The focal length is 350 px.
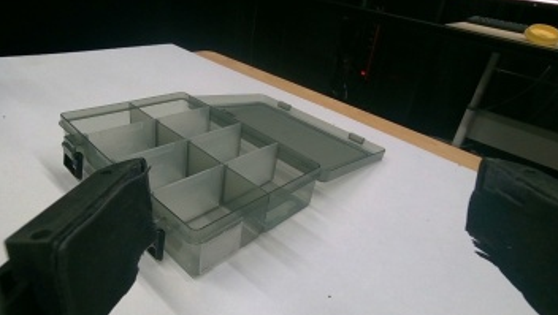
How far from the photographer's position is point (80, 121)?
1.003ft

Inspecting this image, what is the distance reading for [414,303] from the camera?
231 mm

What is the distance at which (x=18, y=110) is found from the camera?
0.382 m

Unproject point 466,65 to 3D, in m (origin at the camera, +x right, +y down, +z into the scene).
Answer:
(0.991, -0.486, 1.797)

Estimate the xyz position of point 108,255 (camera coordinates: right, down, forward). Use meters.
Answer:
(-0.035, 0.020, 0.070)

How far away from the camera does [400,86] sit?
1.796 meters

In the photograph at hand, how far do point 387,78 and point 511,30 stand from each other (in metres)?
0.678

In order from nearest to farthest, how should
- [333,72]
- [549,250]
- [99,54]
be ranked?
[549,250], [99,54], [333,72]

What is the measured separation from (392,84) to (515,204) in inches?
75.35

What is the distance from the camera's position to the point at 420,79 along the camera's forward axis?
5.561 ft

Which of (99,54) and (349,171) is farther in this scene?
(99,54)

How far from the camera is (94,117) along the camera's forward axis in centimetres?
31.5

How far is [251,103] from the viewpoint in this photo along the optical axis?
0.486 m

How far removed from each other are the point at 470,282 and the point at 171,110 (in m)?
0.319

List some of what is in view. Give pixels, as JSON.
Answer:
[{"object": "box", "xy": [187, 168]}]

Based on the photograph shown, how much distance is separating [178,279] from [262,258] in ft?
0.192

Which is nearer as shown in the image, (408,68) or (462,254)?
(462,254)

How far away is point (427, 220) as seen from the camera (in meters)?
0.312
